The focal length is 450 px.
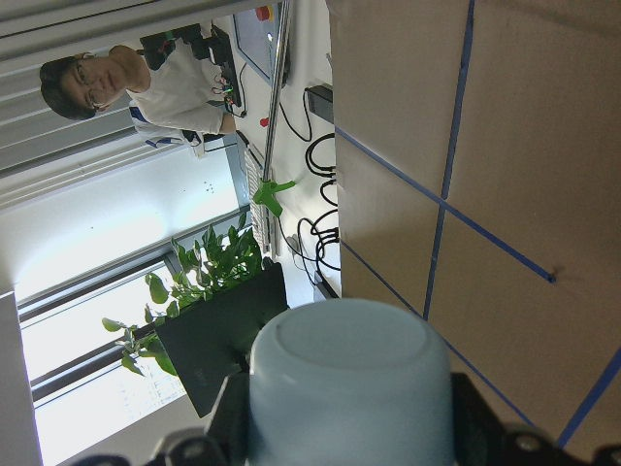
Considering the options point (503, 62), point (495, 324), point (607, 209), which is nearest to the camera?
point (607, 209)

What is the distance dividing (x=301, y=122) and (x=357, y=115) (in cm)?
35.8

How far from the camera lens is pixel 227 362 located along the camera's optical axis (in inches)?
46.31

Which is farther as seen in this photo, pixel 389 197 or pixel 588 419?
pixel 389 197

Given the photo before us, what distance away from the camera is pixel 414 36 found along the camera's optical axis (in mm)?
486

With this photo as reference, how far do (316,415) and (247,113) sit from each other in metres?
1.21

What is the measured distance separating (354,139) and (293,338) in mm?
574

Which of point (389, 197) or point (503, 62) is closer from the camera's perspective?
point (503, 62)

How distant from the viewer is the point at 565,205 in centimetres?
41.1

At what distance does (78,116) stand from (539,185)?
53.35 inches

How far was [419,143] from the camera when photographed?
0.55 metres

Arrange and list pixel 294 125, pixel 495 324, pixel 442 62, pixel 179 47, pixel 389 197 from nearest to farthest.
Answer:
pixel 442 62 < pixel 495 324 < pixel 389 197 < pixel 294 125 < pixel 179 47

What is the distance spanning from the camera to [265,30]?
2.888 ft

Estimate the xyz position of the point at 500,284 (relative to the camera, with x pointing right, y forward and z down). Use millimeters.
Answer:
(221, 531, 61)

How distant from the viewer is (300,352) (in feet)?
0.42

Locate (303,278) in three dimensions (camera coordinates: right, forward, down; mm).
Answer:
(-29, 1407, 141)

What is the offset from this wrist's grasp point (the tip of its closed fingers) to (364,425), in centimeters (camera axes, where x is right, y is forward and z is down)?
(0.1, -5.0, -1.1)

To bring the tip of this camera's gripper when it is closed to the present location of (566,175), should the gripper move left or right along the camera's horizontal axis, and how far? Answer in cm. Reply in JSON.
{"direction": "right", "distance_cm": 21.2}

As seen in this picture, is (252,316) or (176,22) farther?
(252,316)

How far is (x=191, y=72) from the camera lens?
1494 millimetres

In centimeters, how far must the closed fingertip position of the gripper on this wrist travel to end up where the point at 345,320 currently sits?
3.2

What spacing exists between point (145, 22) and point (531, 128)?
1.286ft

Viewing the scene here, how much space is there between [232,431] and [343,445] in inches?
1.21

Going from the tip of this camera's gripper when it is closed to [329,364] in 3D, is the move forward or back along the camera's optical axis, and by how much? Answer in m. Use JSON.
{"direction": "back", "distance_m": 0.038}

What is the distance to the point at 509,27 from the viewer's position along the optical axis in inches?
15.19

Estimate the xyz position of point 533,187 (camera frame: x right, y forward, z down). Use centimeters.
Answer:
(21.2, 43.3, -4.3)

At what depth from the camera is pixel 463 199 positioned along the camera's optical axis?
1.724 ft
